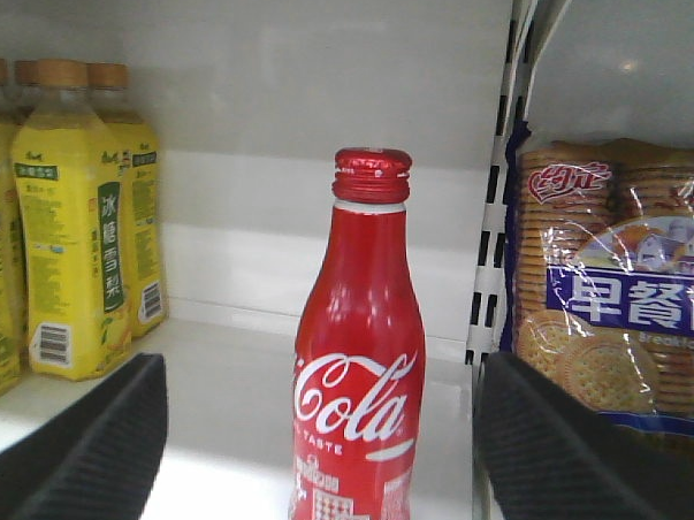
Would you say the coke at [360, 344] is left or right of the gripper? right
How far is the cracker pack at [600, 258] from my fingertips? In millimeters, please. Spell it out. two hundred sixty-three millimetres
